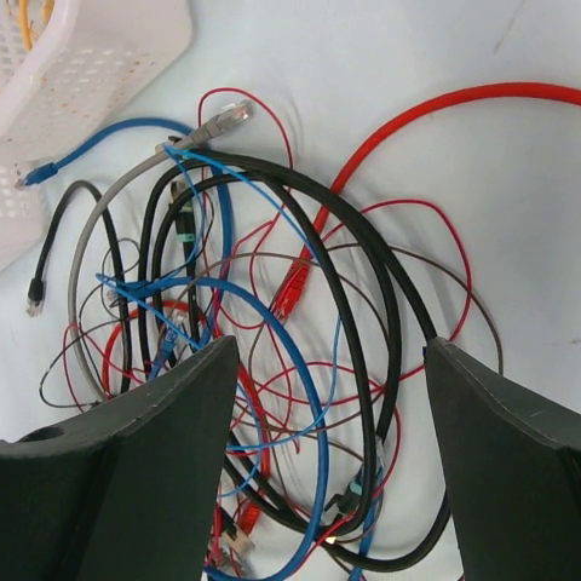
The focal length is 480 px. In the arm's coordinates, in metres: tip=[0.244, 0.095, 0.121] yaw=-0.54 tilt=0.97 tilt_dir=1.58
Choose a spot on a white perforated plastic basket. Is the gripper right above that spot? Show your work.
White perforated plastic basket: pixel (18, 108)
Spot straight below the gripper: (461, 309)
Offset right in the picture ≈ -0.215 m
Offset up in the picture ≈ 0.109 m
Picture right, in the arm's axes = (cos(yaw), sin(yaw)) = (cos(-0.54), sin(-0.54)) = (0.858, -0.514)
Picture up, in the arm's axes = (-sin(yaw), cos(yaw)) = (0.514, 0.858)
Move = offset right · picture right + offset up · picture up = -0.215 · (0.858, -0.514) + 0.109 · (0.514, 0.858) = (-0.128, 0.204) m
New position = tip + move = (0.244, 0.095) + (-0.128, 0.204) = (0.116, 0.299) m
Distance to move = √((-0.128)² + 0.204²) = 0.241 m
Lined up (within 0.02 m)? 0.241 ≥ 0.02, so no
